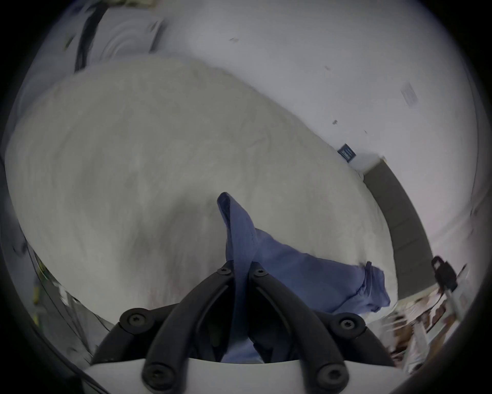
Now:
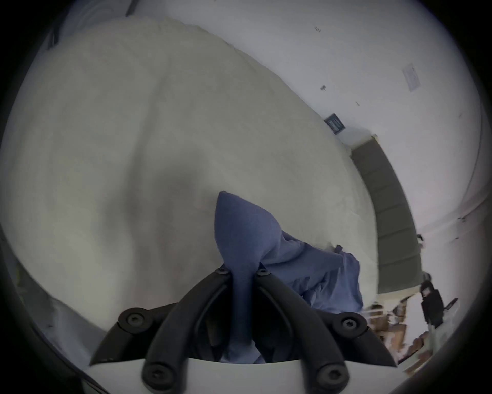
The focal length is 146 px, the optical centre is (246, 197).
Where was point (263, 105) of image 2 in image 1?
[299, 157]
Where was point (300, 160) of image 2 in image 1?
[329, 199]
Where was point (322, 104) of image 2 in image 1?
[334, 136]
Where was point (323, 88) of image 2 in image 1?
[335, 122]
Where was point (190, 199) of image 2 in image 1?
[283, 239]
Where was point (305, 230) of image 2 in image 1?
[340, 251]
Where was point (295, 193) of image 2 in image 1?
[331, 226]
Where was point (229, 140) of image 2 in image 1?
[291, 194]
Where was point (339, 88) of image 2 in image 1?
[348, 120]
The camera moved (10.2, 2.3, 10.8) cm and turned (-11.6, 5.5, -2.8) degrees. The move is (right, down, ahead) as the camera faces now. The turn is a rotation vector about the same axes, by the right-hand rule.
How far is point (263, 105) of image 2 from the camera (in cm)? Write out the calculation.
In image 1: (299, 157)
Lens distortion: too large to triangulate
Depth by eye: about 34.7 cm
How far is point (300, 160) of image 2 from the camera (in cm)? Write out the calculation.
In image 1: (329, 199)
Lens distortion: too large to triangulate
Depth by eye: about 35.5 cm
